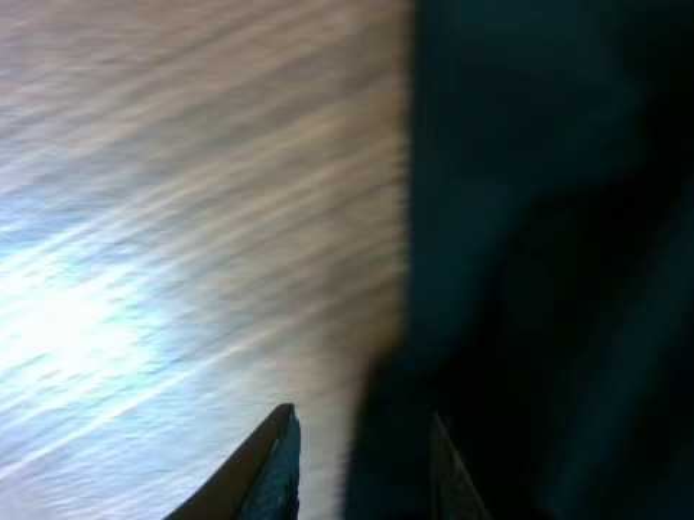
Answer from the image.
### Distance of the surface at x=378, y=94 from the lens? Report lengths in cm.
11.6 cm.

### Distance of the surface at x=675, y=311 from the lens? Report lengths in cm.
12.0 cm.

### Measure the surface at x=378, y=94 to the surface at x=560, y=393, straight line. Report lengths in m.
0.088 m.

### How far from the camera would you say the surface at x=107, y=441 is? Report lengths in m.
0.119 m.

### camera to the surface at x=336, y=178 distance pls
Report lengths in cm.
11.7 cm.

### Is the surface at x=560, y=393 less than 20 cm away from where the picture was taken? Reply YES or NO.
YES.

